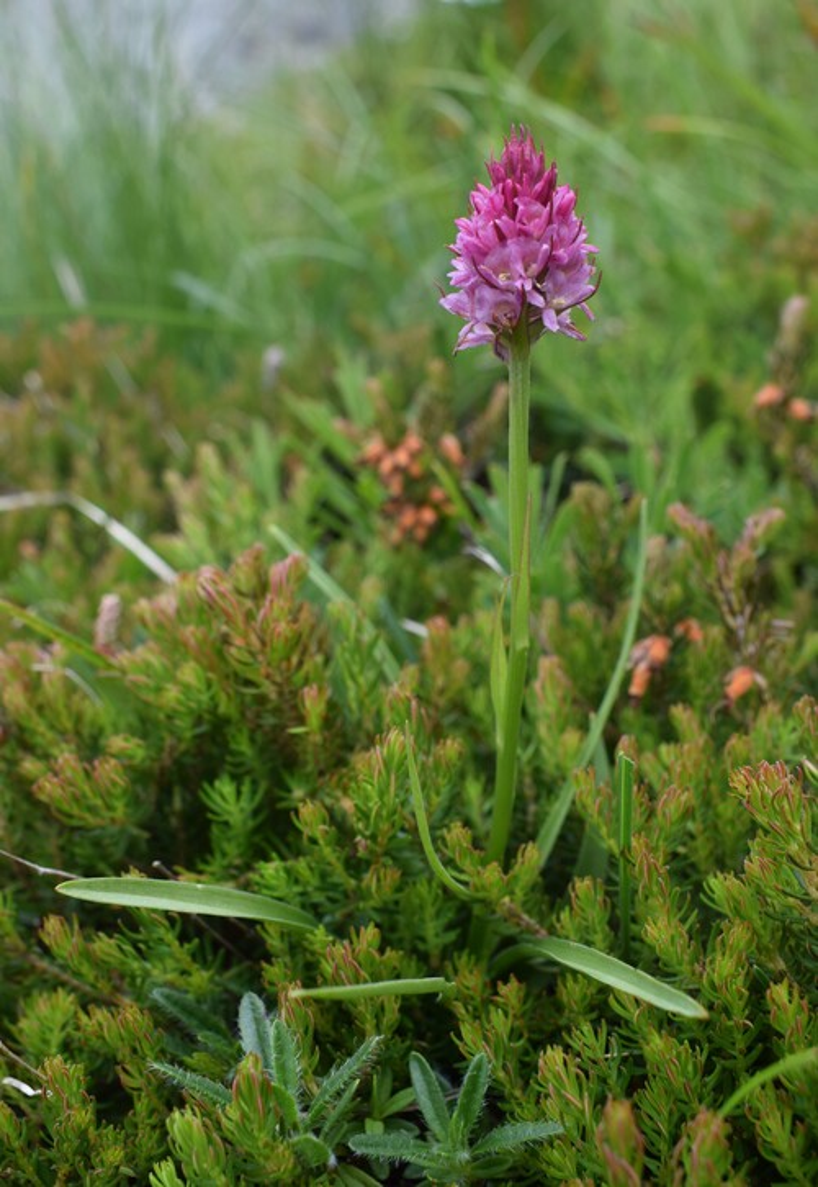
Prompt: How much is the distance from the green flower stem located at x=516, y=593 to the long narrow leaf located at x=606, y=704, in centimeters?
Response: Approximately 4.9cm

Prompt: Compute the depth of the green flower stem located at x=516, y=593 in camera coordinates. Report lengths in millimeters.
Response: Approximately 278mm

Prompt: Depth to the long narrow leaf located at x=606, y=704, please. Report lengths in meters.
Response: Approximately 0.318m

